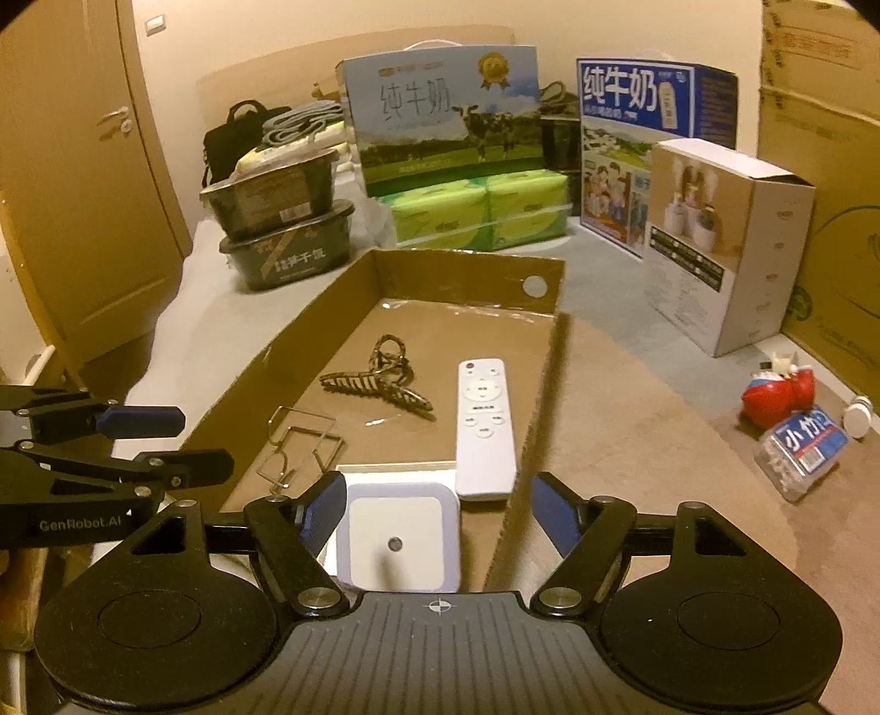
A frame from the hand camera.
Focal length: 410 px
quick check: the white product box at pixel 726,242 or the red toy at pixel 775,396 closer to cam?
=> Closer: the red toy
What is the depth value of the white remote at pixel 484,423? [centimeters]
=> About 28.4 cm.
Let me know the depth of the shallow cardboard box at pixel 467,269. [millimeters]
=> Approximately 409 mm.
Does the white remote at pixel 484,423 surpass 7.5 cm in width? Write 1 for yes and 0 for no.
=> 0
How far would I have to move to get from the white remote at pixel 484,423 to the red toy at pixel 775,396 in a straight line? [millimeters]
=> Best guess: 228 mm.
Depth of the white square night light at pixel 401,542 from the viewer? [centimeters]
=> Roughly 19.3 cm.
